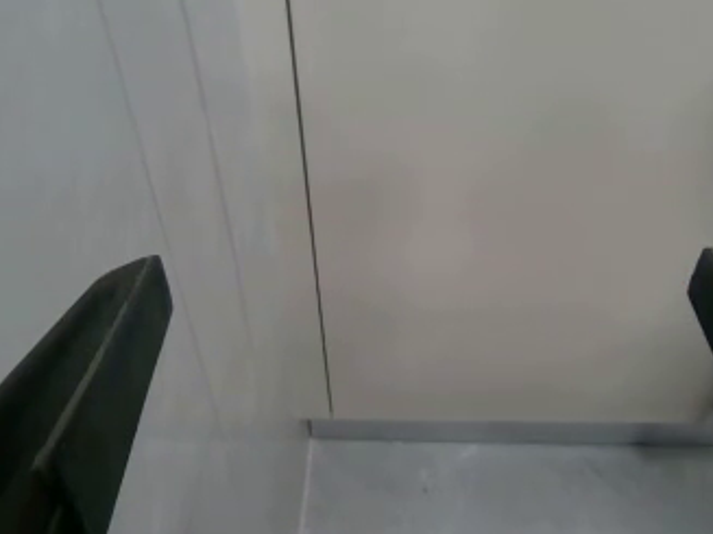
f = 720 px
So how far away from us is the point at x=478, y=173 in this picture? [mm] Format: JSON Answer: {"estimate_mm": 532}
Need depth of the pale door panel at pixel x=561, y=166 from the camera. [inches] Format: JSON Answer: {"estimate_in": 20.8}
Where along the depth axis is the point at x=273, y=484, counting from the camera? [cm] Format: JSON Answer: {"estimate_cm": 57.8}
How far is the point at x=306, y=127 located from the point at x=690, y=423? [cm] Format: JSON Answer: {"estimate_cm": 51.5}
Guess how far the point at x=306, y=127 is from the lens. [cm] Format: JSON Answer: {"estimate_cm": 50.8}
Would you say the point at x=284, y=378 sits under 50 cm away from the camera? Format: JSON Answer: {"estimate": false}
